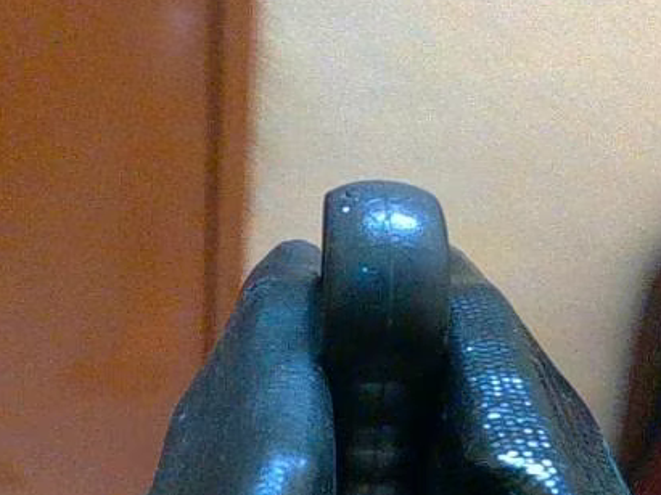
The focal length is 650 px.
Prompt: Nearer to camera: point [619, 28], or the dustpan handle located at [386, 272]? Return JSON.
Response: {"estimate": "dustpan handle located at [386, 272]"}

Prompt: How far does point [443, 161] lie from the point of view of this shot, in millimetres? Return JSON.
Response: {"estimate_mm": 649}

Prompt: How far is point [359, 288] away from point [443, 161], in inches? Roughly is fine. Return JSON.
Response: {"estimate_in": 24}

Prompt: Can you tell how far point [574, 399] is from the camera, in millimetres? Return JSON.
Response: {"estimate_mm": 65}

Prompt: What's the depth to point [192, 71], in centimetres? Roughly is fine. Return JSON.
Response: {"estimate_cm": 58}

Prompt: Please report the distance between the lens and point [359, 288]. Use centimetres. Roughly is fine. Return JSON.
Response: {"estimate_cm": 7}

